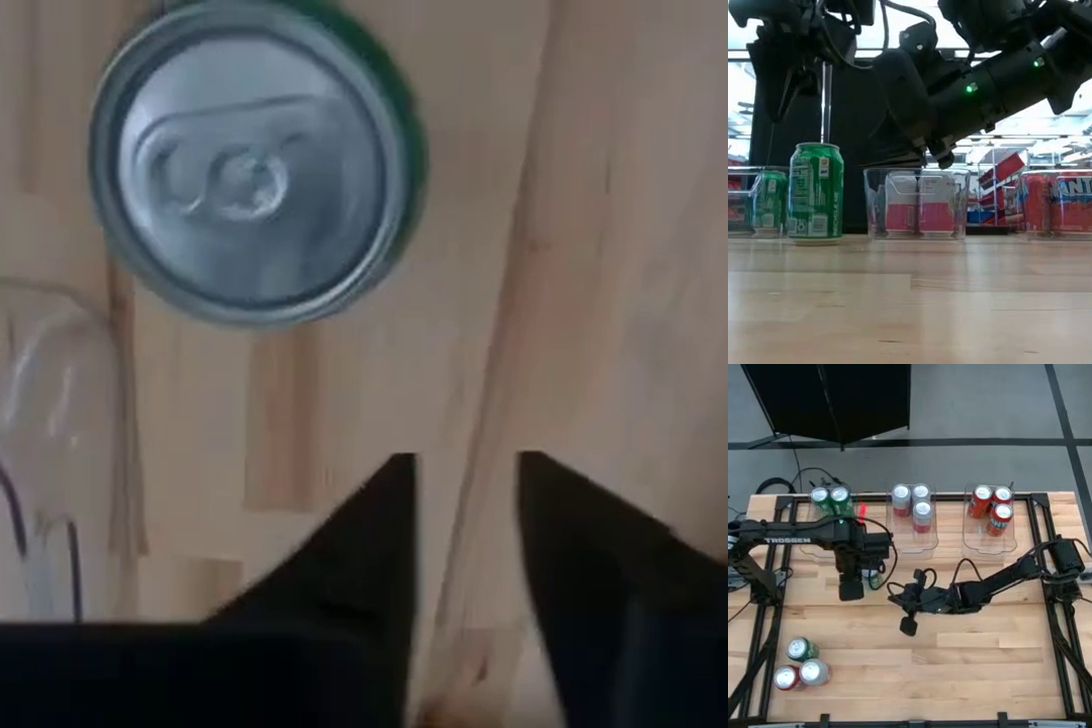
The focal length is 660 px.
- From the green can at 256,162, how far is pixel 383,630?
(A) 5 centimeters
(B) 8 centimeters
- B
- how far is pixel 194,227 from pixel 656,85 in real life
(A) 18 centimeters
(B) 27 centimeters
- A
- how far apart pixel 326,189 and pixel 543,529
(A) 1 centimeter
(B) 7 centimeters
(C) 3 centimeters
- B
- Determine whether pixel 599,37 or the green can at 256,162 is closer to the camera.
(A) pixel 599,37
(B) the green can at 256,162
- B
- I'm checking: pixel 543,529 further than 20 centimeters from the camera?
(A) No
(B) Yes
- A
